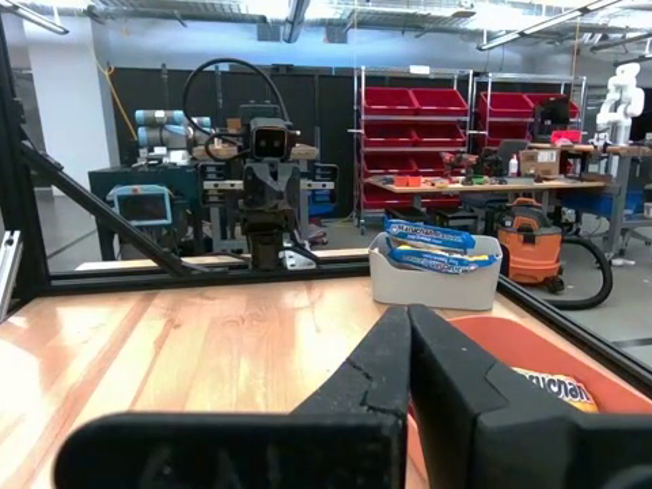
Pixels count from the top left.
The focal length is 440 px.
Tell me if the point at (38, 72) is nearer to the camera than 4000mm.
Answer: nope
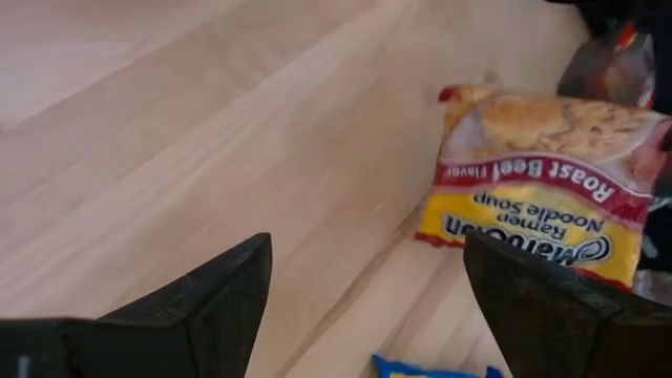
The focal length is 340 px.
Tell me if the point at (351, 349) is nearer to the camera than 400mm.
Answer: yep
